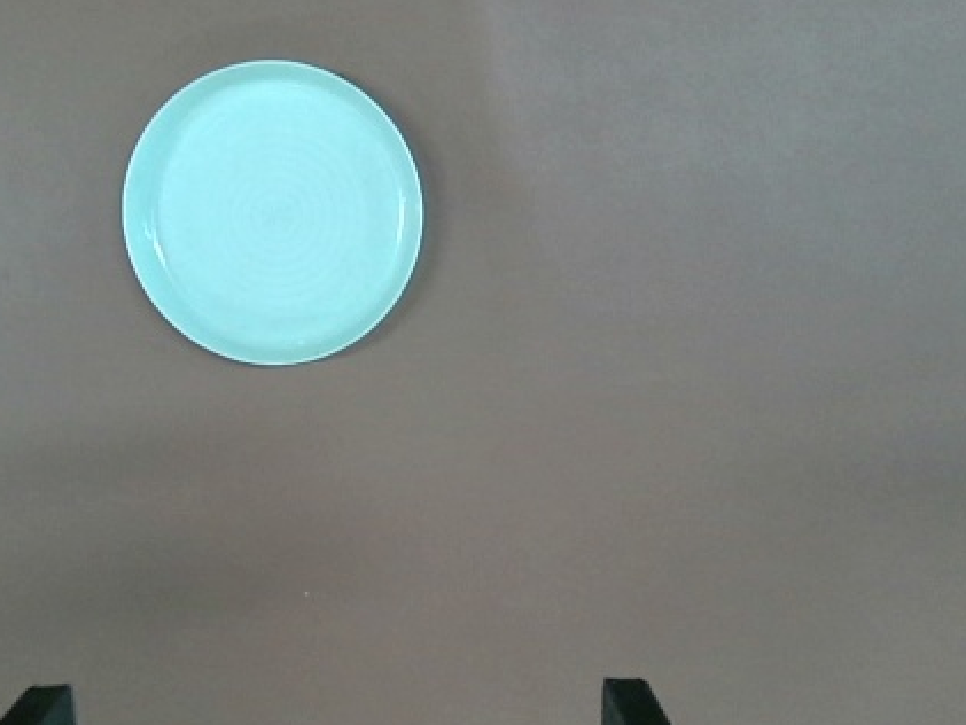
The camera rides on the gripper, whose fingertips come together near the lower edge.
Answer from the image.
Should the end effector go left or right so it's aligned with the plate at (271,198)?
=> Left.
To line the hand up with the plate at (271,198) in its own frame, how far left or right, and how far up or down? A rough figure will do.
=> 3 inches to the left, 5 inches up.
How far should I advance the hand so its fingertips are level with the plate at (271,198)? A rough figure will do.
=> Approximately 16 inches.
